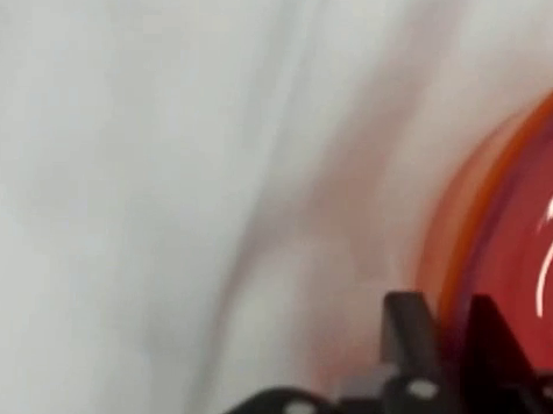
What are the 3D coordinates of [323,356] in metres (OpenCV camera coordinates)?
(0.011, 0.034, 0.192)

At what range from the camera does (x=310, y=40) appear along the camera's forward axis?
186mm

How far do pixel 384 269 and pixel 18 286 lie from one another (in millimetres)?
80

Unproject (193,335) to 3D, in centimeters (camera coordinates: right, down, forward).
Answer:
(-1.8, 2.8, 18.7)

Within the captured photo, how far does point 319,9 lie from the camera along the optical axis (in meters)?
0.185

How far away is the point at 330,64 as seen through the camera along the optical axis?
18.7cm

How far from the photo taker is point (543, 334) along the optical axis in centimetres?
19.9

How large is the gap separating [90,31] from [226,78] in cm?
2.9

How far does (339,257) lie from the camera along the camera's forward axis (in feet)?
0.625

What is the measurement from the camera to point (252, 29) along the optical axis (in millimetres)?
183

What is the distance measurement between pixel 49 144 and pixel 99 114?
0.040ft

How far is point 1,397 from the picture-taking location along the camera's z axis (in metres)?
0.182

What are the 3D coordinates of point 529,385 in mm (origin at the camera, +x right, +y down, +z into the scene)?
(39, 27, 129)

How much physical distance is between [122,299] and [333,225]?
1.92 inches

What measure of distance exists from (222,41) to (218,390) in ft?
0.250

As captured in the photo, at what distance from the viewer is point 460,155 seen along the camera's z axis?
19.3 centimetres

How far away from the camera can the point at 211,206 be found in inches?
7.28

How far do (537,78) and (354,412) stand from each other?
0.102 m
